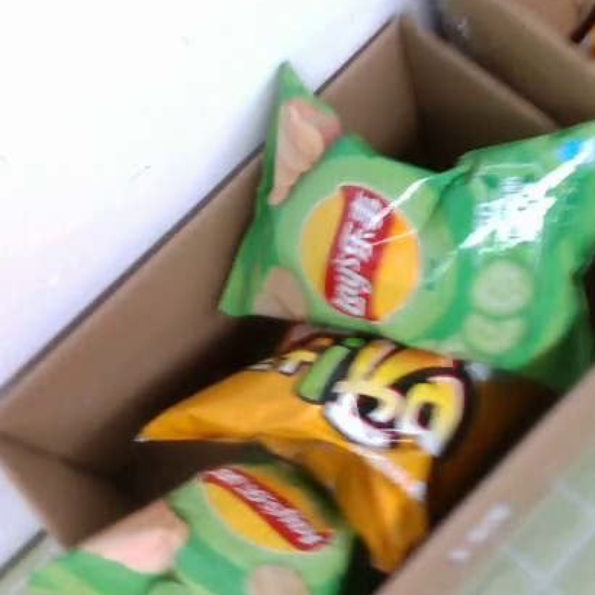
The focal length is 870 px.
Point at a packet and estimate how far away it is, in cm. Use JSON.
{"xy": [460, 263], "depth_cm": 40.2}
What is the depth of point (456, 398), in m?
0.43
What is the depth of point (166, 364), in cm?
52.0
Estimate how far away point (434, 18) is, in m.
0.50
